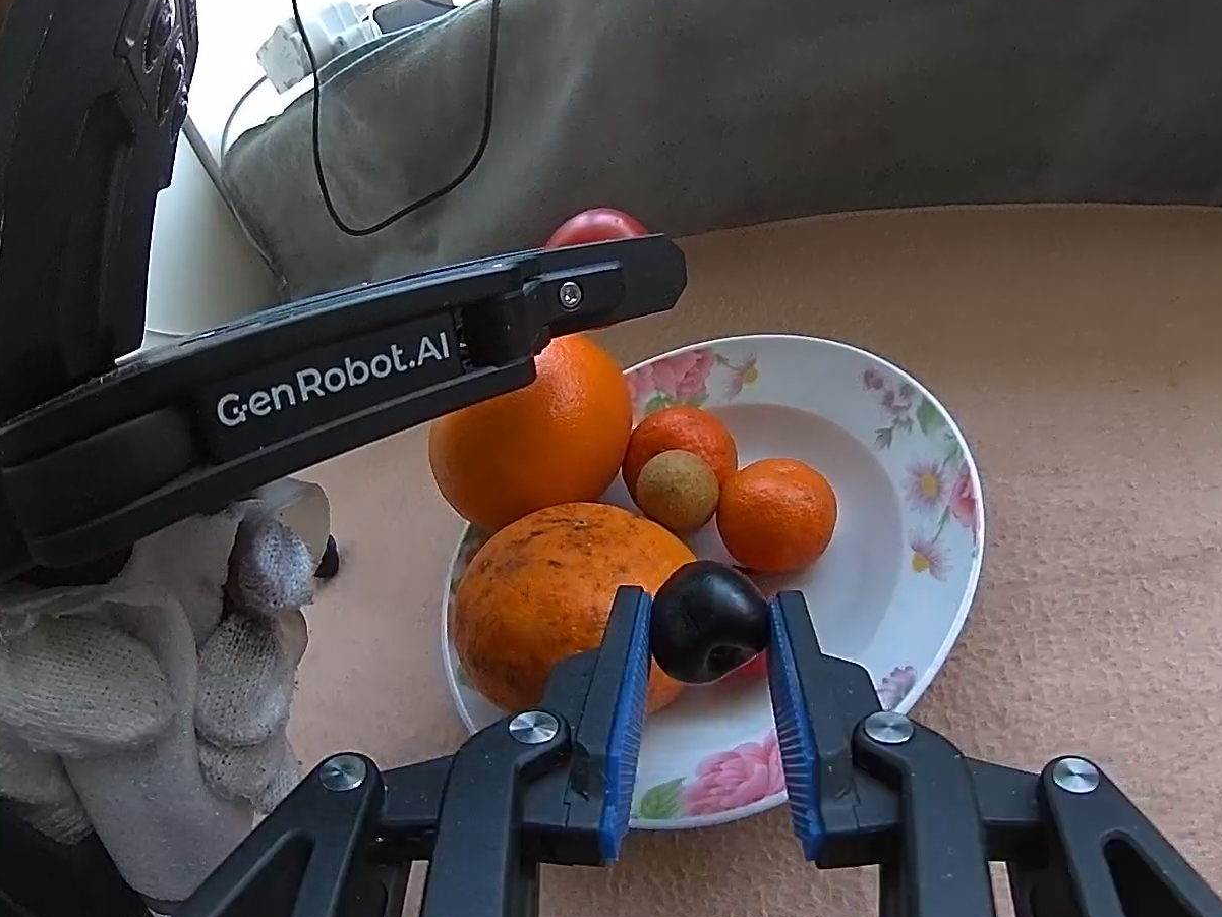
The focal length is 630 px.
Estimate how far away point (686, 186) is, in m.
0.309
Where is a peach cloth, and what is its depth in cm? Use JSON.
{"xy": [1156, 520], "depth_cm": 16.3}
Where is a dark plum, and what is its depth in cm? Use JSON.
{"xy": [708, 622], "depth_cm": 11.2}
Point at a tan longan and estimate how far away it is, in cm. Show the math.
Location: (678, 490)
Endpoints: (643, 468), (714, 511)
Size in the image = sqrt((714 - 643)**2 + (511 - 468)**2) = 83 px
Physical size ~ 2.5 cm
Distance = focal length * physical size / size in the image = 630 * 2.5 / 83 = 19.0 cm
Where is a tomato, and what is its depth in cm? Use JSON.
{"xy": [596, 225], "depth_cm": 14.9}
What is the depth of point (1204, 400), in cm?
18.3
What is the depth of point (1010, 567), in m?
0.174
